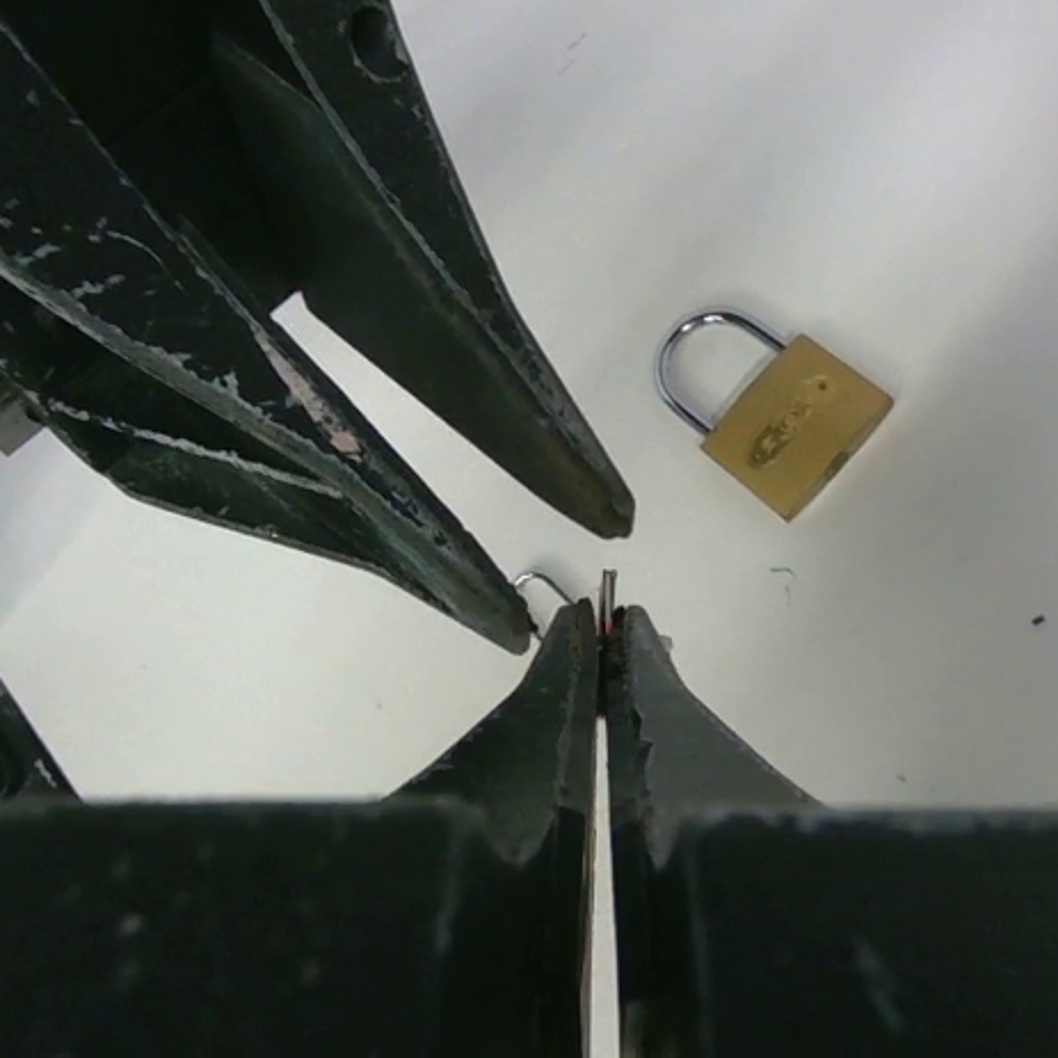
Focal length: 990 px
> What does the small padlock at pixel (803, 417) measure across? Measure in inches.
Probably around 2.5 inches.
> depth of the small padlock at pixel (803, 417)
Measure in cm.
It's 41.5 centimeters away.
